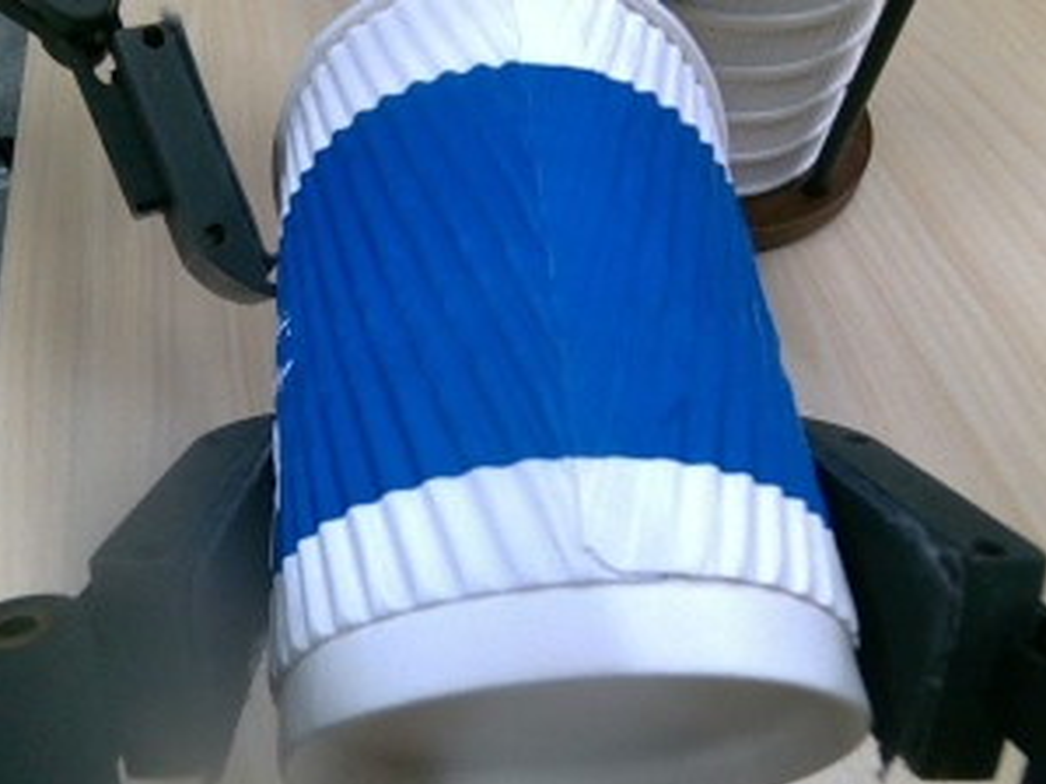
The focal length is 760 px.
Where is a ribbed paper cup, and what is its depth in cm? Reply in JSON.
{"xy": [564, 610], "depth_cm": 5.9}
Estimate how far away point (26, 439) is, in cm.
24.0
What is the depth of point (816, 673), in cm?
6.3
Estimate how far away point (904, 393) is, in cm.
22.5
